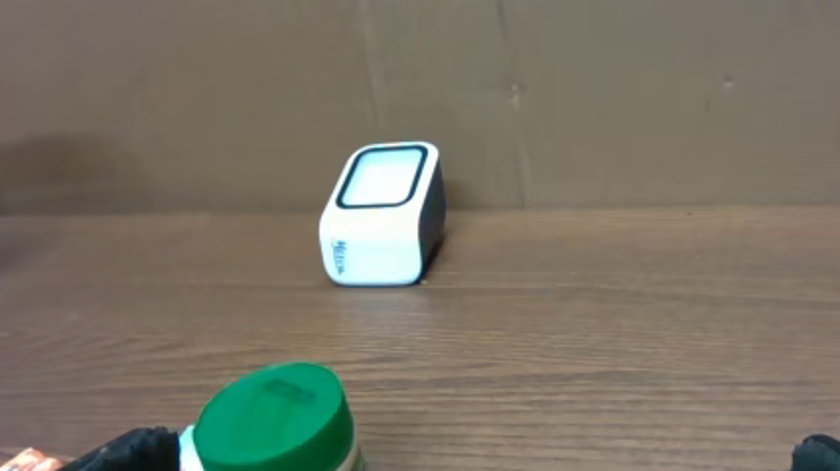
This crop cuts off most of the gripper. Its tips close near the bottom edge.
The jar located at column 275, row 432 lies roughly 7.8 in from the fingertips.
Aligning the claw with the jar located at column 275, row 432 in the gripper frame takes 3.5 in to the left and 4.6 in down.
